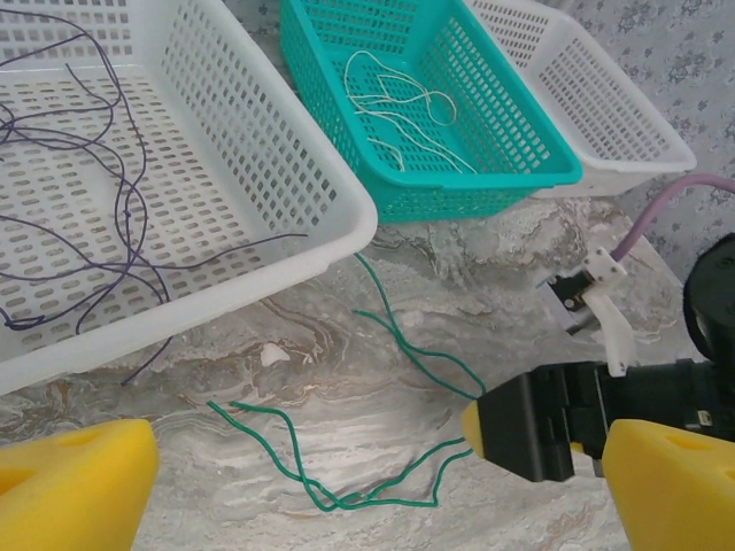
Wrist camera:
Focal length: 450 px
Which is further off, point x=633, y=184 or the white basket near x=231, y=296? point x=633, y=184
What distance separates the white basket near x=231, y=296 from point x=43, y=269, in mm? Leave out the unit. 164
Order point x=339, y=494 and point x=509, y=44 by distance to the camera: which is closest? point x=339, y=494
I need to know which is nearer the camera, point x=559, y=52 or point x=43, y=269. point x=43, y=269
